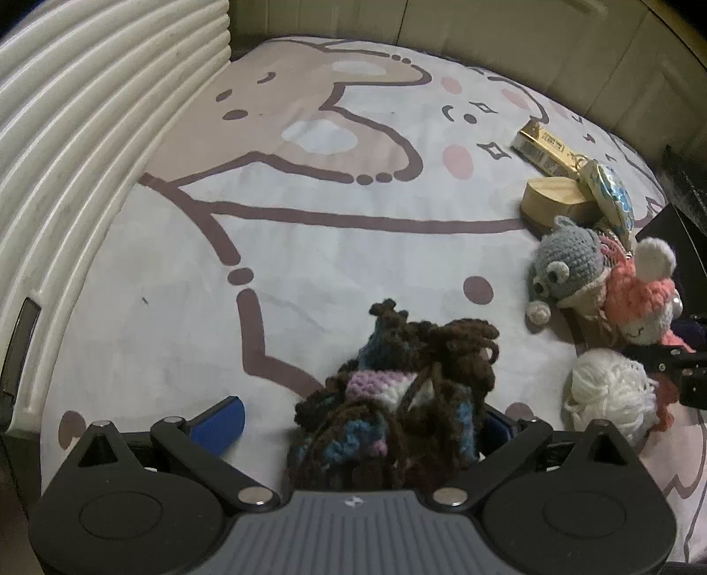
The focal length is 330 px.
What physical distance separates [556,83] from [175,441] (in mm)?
645

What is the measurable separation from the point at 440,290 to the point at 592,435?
132mm

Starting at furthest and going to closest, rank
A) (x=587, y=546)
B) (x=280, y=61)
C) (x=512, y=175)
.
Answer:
(x=280, y=61)
(x=512, y=175)
(x=587, y=546)

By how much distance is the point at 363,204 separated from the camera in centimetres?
21.5

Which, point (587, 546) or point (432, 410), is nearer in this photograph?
point (587, 546)

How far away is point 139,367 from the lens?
156mm

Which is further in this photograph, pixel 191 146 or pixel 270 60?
pixel 270 60

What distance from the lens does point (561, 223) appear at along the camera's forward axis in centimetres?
18.8

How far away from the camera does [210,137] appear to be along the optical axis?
0.24 metres

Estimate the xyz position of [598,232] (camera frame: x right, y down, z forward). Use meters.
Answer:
(0.201, -0.073, 0.207)

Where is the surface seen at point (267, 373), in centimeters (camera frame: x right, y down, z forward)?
(-4.3, 2.6, 16.3)

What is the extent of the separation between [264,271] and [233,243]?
0.03 m

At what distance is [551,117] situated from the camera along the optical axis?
1.130 ft

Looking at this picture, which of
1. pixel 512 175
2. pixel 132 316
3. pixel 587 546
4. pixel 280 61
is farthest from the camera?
pixel 280 61

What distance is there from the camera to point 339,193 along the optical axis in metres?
0.22

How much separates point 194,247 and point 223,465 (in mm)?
162

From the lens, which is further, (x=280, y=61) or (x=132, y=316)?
(x=280, y=61)

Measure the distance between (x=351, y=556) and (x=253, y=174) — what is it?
0.24m

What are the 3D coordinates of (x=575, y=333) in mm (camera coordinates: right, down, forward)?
(158, 8, 194)

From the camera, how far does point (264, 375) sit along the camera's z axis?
0.16 m

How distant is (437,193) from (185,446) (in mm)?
228

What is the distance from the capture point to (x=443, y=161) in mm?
248

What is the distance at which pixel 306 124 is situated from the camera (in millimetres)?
251
